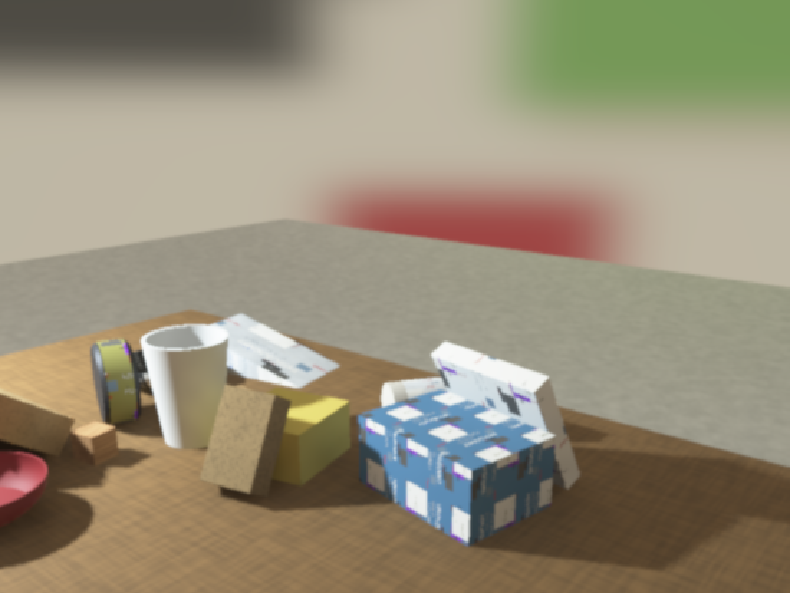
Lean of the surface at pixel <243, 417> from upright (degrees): 31°
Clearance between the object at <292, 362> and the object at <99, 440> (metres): 0.22 m
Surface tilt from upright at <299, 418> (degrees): 90°
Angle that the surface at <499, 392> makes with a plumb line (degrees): 27°
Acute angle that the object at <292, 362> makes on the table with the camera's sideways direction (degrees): 28°
